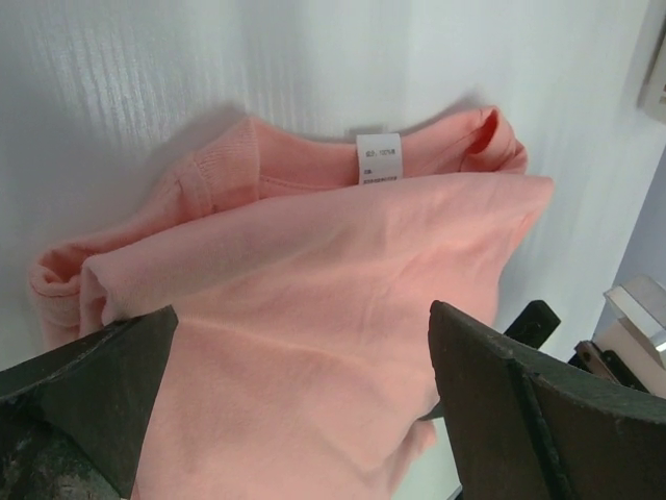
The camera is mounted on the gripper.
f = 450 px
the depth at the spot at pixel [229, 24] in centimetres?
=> approx. 13.2 centimetres
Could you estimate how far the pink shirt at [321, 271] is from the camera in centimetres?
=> approx. 16.7 centimetres
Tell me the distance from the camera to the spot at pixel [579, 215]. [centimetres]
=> approx. 43.9 centimetres
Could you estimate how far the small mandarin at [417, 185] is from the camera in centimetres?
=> small mandarin not found
